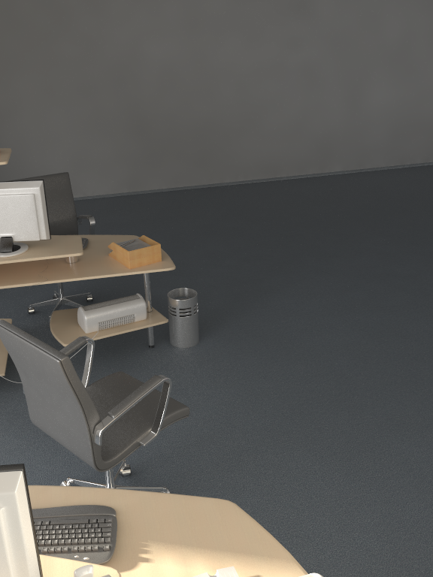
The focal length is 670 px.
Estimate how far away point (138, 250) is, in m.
4.220
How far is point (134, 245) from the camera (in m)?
4.253
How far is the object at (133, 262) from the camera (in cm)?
427.2
